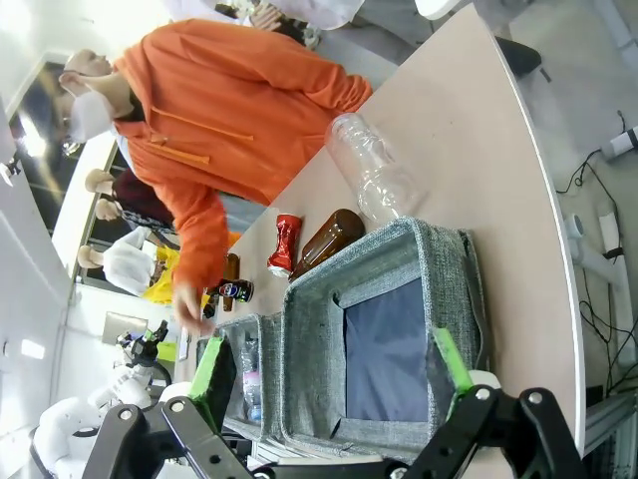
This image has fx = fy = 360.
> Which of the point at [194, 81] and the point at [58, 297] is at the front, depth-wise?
The point at [194, 81]
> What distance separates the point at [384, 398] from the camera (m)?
0.409 m
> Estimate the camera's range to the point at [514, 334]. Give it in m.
0.282 m
